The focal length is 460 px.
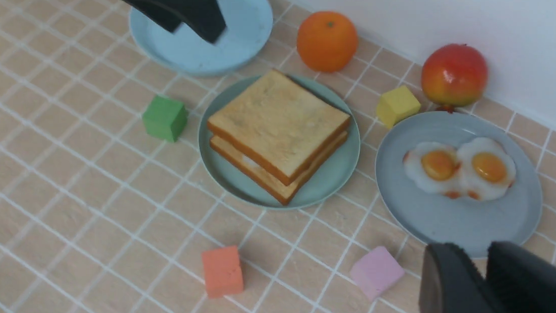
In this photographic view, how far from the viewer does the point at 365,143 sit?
21.71 inches

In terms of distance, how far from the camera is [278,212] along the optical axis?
49.9cm

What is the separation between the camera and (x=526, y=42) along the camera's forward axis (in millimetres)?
521

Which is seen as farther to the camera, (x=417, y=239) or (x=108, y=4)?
(x=108, y=4)

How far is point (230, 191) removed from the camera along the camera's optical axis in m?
0.497

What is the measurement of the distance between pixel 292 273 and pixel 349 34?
302 mm

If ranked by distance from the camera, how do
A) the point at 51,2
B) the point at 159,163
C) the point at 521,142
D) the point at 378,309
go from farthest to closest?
the point at 51,2
the point at 521,142
the point at 159,163
the point at 378,309

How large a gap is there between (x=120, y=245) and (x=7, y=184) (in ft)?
0.481

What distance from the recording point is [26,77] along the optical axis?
1.896ft

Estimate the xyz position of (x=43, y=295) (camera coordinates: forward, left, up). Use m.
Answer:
(0.443, 0.224, -0.134)

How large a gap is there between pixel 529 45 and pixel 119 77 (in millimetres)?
491

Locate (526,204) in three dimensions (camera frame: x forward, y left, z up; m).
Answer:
(0.510, -0.280, -0.054)

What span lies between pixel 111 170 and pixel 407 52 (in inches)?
16.22

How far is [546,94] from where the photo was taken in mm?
554

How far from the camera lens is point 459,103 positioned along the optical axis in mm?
553

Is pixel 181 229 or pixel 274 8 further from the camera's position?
pixel 274 8

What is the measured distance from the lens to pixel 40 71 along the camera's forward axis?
0.584m

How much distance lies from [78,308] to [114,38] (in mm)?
353

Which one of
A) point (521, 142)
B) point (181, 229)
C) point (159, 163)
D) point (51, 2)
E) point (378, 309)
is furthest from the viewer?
point (51, 2)

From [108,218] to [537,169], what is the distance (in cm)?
49.6

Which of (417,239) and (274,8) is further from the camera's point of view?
(274,8)

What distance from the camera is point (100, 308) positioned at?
43.9 centimetres

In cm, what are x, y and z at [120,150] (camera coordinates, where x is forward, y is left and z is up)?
(53.0, 18.0, 0.6)
